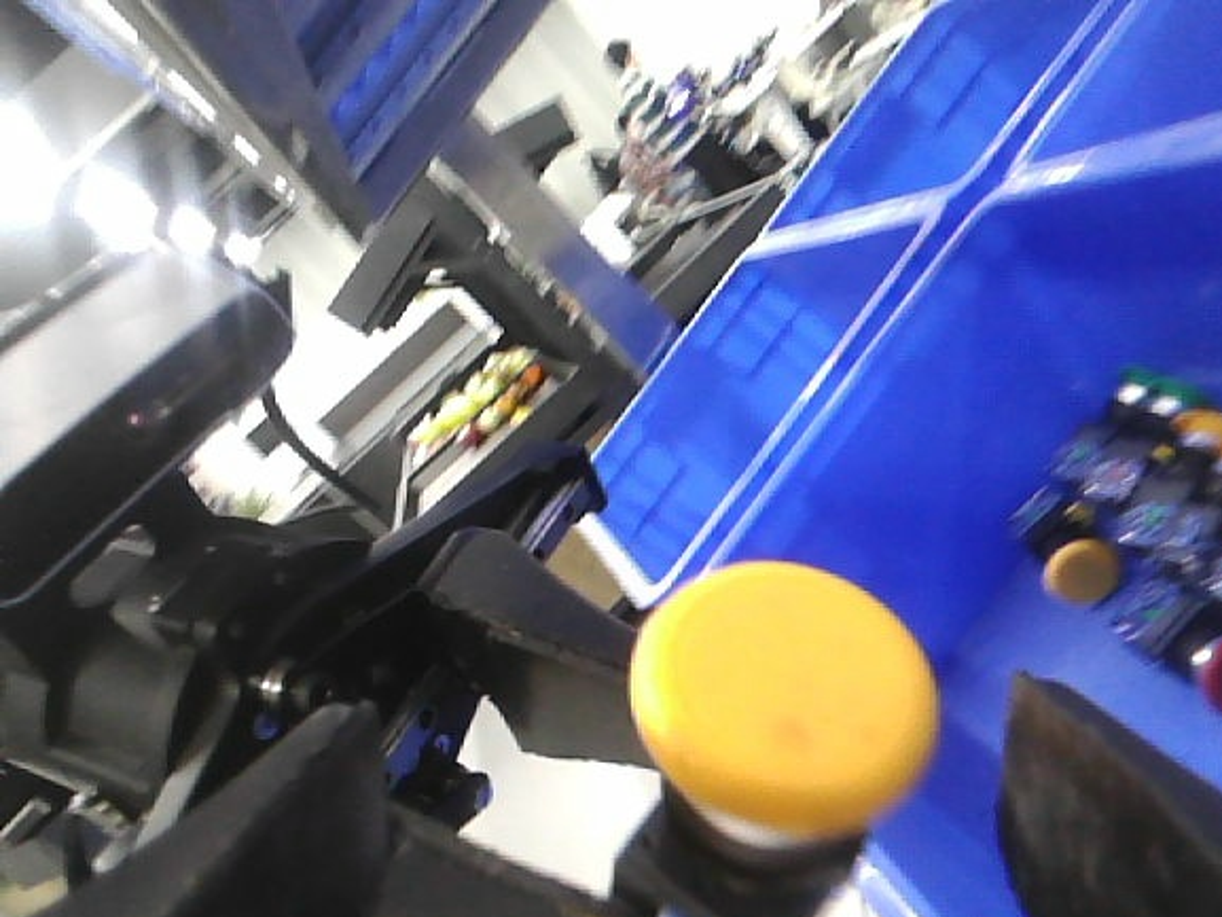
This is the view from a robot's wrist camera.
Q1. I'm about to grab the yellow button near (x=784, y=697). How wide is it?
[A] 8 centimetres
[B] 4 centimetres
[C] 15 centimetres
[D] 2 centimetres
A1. B

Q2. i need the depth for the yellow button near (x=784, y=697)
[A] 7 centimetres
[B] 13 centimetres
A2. B

